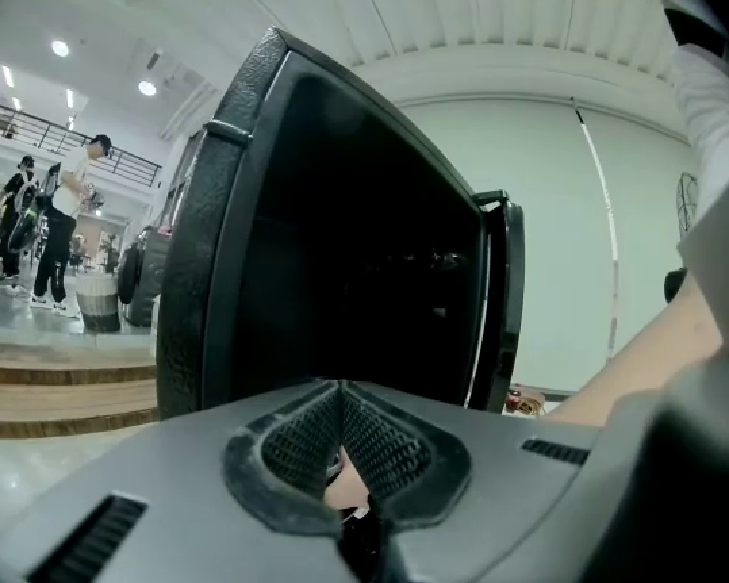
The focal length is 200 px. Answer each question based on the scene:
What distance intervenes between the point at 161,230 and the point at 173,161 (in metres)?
5.092

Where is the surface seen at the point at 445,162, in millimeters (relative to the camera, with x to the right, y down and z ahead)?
(117, -176, 251)

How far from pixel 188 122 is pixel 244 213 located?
7.139 m

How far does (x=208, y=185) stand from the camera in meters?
0.080

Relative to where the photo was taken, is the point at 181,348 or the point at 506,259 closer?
the point at 181,348

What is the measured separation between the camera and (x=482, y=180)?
1.361 meters

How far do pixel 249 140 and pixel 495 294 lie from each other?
1.300ft

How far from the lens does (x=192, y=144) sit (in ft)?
12.128

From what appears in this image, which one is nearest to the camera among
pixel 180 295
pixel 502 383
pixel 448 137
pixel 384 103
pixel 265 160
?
pixel 180 295

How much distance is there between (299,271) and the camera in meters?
0.452

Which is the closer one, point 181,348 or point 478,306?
point 181,348

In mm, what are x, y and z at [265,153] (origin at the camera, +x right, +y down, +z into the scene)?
(-56, -81, 98)

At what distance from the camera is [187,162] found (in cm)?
353.2

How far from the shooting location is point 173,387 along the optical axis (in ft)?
0.242

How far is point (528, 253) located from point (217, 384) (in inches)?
65.50

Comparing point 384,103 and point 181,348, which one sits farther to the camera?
point 384,103

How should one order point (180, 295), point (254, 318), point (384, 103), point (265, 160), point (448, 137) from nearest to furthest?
1. point (180, 295)
2. point (265, 160)
3. point (384, 103)
4. point (254, 318)
5. point (448, 137)

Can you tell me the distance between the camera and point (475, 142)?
139.7cm

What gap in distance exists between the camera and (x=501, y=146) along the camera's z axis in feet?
4.332

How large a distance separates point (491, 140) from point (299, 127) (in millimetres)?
1974

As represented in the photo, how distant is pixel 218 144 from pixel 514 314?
1.429ft

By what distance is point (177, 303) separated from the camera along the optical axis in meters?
0.075

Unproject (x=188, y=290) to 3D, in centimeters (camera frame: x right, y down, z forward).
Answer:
(-8.3, 0.0, 7.8)
